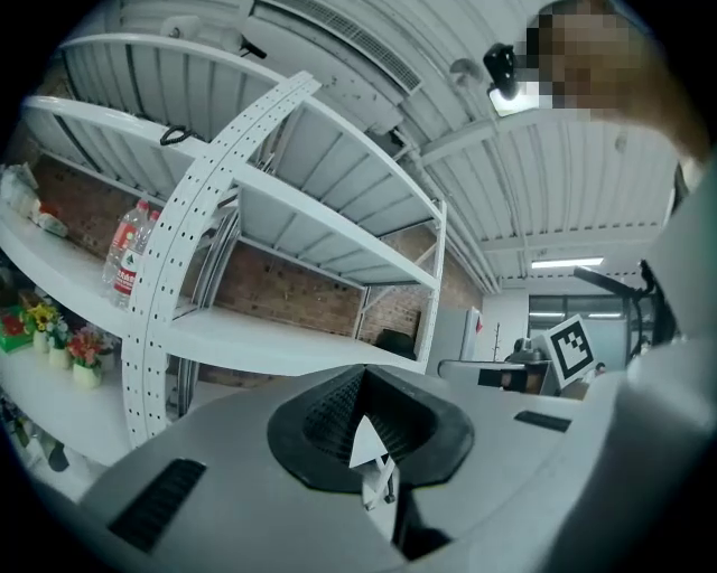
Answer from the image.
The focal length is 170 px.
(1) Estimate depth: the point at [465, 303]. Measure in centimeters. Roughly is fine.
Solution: 294cm
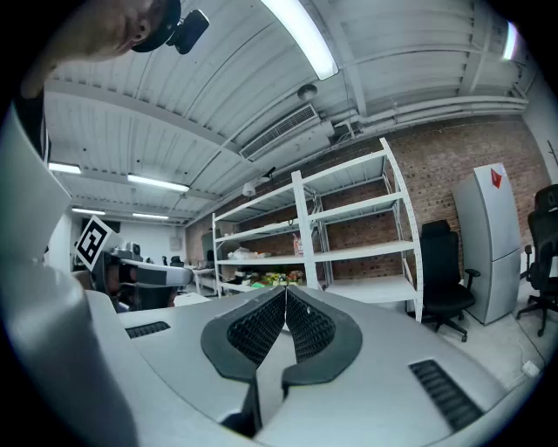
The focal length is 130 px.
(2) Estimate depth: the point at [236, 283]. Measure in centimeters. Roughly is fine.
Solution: 217cm
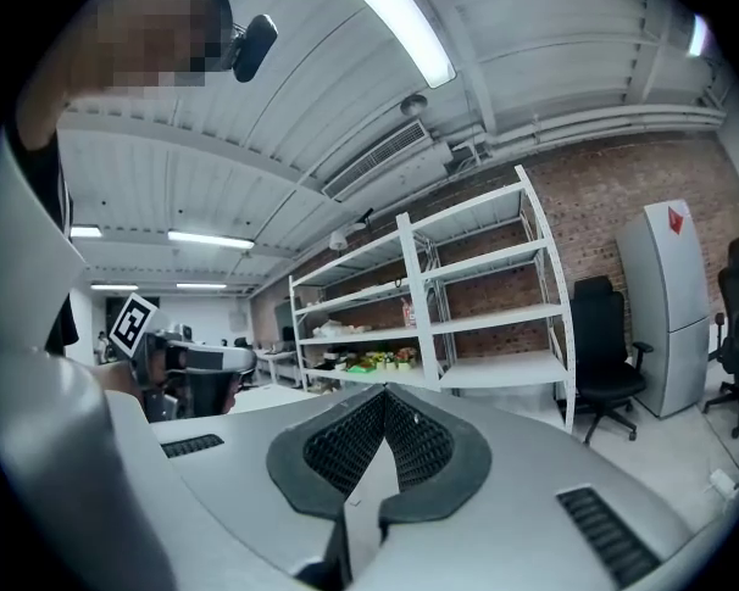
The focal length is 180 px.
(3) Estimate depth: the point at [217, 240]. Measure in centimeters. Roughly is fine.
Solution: 213cm
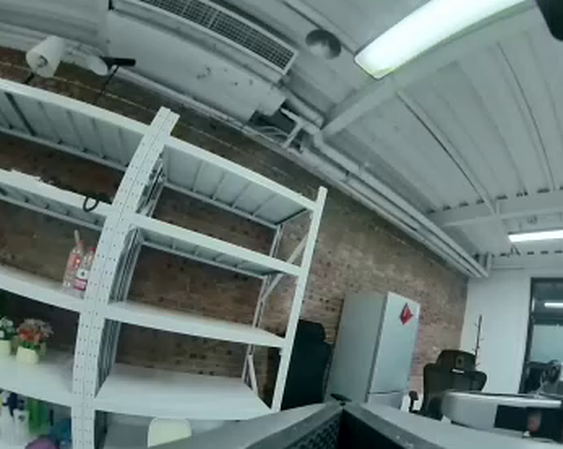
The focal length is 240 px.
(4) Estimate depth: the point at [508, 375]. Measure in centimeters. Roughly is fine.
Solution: 234cm
